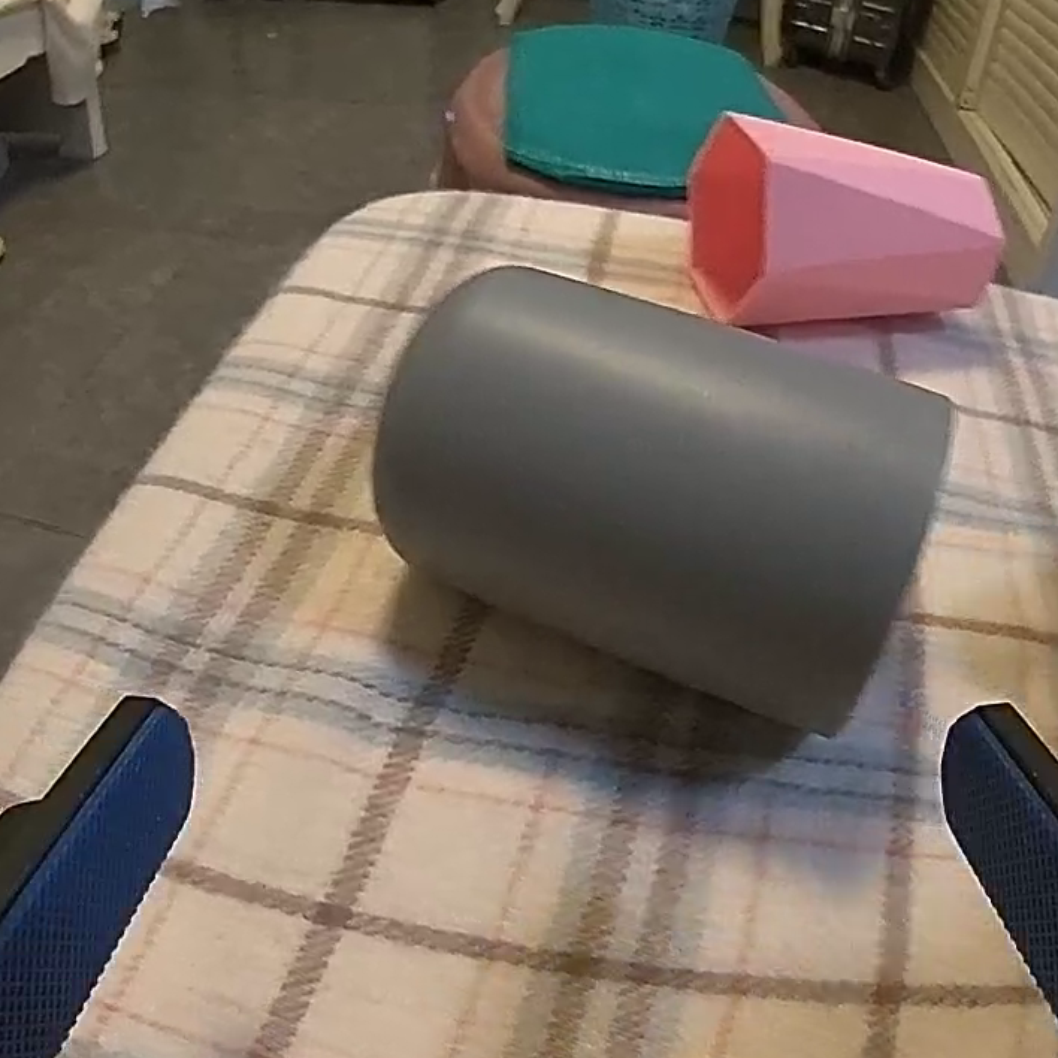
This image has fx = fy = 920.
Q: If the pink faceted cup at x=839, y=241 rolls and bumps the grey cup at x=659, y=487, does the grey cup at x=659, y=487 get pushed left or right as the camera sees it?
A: Left
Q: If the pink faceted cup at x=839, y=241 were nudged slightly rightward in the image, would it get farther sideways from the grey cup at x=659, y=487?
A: Yes
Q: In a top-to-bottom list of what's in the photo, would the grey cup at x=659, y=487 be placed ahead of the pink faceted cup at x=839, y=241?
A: No
